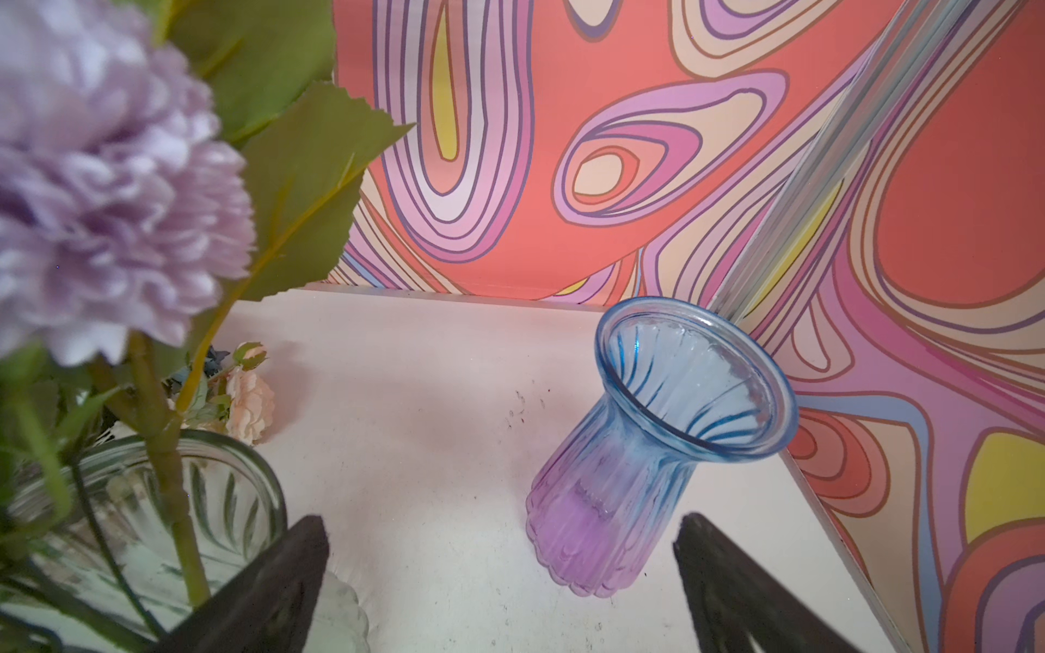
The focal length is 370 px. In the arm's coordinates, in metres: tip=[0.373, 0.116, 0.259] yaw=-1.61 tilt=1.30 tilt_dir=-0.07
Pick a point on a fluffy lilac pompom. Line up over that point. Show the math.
Fluffy lilac pompom: at (85, 191)
Where the gripper would land: below the picture
Offset right in the picture ≈ -0.061 m
Offset up in the picture ≈ 0.010 m
Picture right, in the arm's axes = (cos(yaw), sin(yaw)) = (cos(-1.61), sin(-1.61)) = (-0.039, -0.999)
Picture up, in the arm's axes = (-sin(yaw), cos(yaw)) = (0.999, -0.039)
Move = offset right × picture right + offset up × picture up = -0.061 × (-0.039, -0.999) + 0.010 × (0.999, -0.039) = (0.012, 0.061) m
Target = tip + move = (0.373, 0.116) + (0.012, 0.061) = (0.385, 0.177) m
Distance to move = √(0.012² + 0.061²) = 0.062 m
Lined up before the move (within 0.02 m)? 0.062 ≥ 0.02, so no
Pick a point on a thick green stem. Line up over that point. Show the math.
Thick green stem: at (165, 433)
Where the gripper would land: below the picture
Offset right in the picture ≈ -0.112 m
Offset up in the picture ≈ 0.035 m
Picture right, in the arm's axes = (cos(yaw), sin(yaw)) = (cos(-1.61), sin(-1.61)) = (-0.039, -0.999)
Picture up, in the arm's axes = (-sin(yaw), cos(yaw)) = (0.999, -0.039)
Move = offset right × picture right + offset up × picture up = -0.112 × (-0.039, -0.999) + 0.035 × (0.999, -0.039) = (0.039, 0.111) m
Target = tip + move = (0.373, 0.116) + (0.039, 0.111) = (0.412, 0.227) m
Distance to move = √(0.039² + 0.111²) = 0.118 m
Lined up before the move (within 0.02 m)? 0.118 ≥ 0.02, so no
